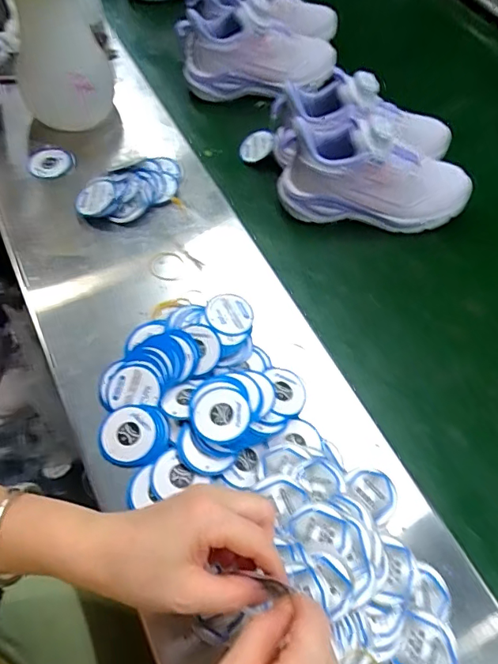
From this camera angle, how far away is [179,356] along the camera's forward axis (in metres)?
0.428

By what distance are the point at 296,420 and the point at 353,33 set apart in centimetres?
92.1

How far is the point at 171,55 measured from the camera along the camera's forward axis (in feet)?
2.296

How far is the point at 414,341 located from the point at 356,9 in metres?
0.806

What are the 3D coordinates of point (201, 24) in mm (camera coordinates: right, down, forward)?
(-60, -392, 610)

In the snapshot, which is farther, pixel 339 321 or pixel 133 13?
pixel 133 13

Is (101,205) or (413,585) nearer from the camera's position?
(413,585)

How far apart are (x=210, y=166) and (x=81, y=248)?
20.5cm

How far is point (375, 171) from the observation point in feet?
1.656

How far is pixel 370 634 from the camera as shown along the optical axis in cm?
33.8

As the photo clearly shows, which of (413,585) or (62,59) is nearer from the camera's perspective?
(413,585)

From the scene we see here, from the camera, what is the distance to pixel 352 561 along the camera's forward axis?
1.169ft

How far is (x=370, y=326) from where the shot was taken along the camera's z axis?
503 millimetres

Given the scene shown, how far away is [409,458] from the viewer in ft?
1.425

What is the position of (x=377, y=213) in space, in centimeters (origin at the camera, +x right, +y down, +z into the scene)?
(14.6, -13.4, 54.5)

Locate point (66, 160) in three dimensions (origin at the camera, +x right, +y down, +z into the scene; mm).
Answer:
(-209, -196, 547)

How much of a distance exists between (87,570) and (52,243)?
0.345 metres

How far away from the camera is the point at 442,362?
1.571 feet

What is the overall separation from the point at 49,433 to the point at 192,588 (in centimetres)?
53.6

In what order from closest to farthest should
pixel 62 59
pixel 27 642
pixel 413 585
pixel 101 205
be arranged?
pixel 413 585 → pixel 27 642 → pixel 101 205 → pixel 62 59

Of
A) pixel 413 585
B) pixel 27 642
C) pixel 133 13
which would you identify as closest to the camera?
pixel 413 585

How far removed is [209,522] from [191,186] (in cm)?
39.3

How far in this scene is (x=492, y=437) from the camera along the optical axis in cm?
43.9
